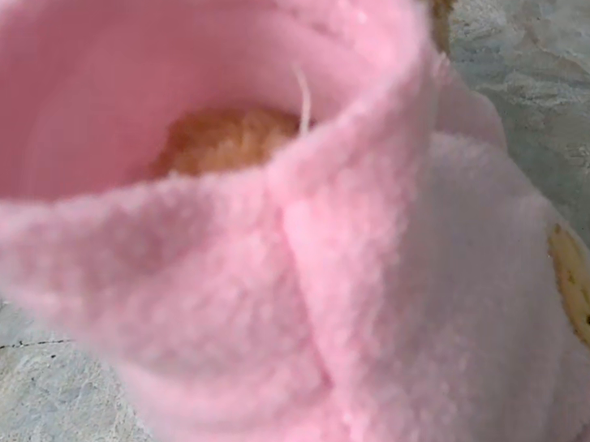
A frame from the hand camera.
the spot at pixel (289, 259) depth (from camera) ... 5 cm
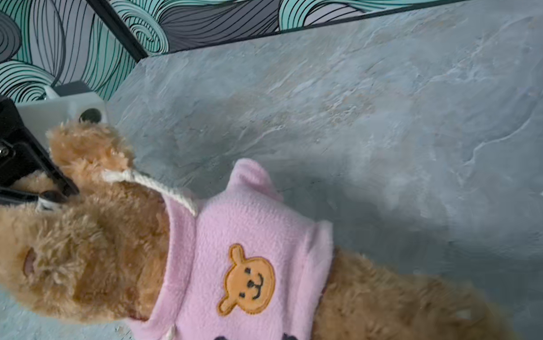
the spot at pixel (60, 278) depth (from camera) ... 15 cm
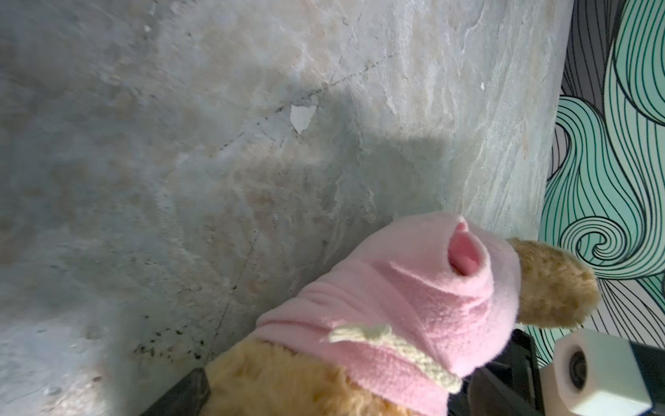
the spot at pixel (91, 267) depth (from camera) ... 12 cm
